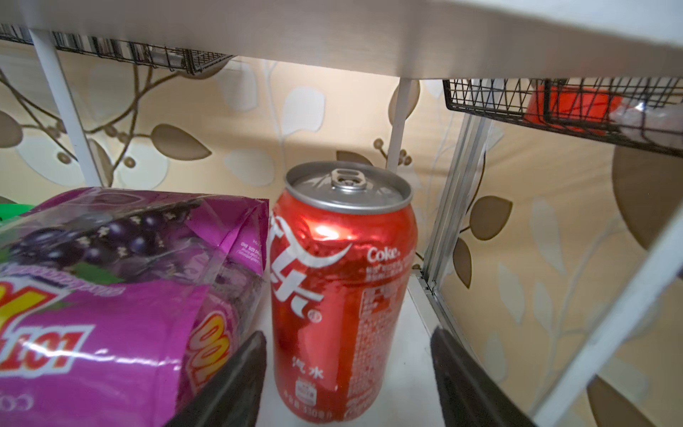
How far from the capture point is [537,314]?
305mm

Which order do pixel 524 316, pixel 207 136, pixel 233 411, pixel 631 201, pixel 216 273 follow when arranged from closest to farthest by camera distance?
pixel 233 411 → pixel 216 273 → pixel 631 201 → pixel 524 316 → pixel 207 136

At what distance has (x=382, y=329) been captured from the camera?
100 millimetres

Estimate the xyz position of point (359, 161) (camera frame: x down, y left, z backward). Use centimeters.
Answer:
(-7.7, -1.7, -42.5)

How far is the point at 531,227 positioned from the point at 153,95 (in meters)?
0.557

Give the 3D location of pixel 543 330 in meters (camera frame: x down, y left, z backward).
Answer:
(0.143, -0.240, -0.296)

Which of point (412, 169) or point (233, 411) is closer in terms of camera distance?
point (233, 411)

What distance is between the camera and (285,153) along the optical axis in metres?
0.403

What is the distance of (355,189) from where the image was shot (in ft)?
0.310

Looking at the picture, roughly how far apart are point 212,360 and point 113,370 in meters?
0.038

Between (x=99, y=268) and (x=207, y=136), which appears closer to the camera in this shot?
(x=99, y=268)

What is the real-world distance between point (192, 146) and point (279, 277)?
384mm

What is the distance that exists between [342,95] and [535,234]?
1.075 feet

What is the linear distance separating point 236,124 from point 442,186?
378mm

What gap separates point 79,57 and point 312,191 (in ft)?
1.492

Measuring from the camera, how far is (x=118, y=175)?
0.385 meters

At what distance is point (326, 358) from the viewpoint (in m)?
0.097

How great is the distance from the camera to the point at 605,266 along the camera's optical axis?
23.8cm

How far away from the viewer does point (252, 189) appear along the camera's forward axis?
420 mm

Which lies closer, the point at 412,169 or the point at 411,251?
the point at 411,251

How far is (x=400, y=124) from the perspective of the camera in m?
0.236

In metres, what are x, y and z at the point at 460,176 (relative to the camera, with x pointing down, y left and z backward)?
(-0.052, -0.198, -0.430)

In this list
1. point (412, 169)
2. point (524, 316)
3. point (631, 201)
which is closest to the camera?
point (631, 201)
